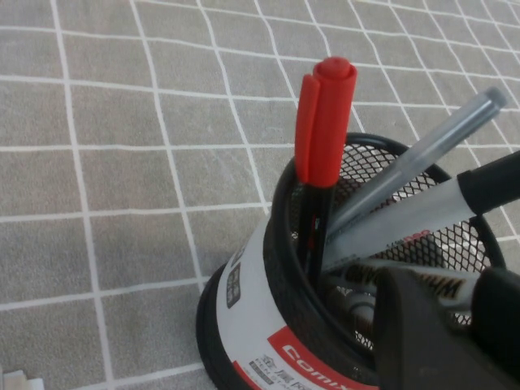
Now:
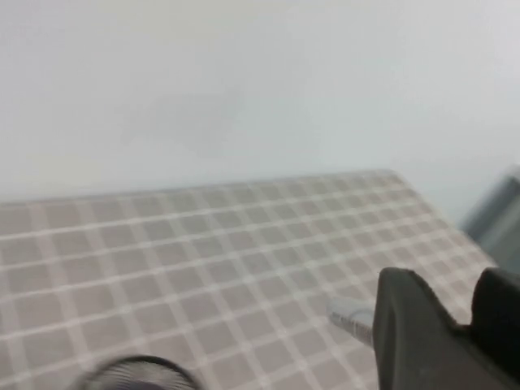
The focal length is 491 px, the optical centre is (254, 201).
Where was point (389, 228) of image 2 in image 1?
out of view
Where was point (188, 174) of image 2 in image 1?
out of view
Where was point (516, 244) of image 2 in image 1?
out of view
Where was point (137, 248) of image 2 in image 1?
[310, 31]
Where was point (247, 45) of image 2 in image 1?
out of view
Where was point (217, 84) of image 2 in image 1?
out of view
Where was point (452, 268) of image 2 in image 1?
out of view
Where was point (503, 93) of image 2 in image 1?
out of view
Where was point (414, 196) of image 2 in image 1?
out of view
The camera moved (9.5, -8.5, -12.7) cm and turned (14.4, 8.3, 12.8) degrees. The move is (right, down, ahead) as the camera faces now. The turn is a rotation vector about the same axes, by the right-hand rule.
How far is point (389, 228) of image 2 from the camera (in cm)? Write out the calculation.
Same point in image 1: out of view, so can't triangulate
Estimated depth ~ 74.5 cm
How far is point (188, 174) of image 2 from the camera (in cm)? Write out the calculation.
Same point in image 1: out of view, so can't triangulate
Estimated depth ~ 64.0 cm
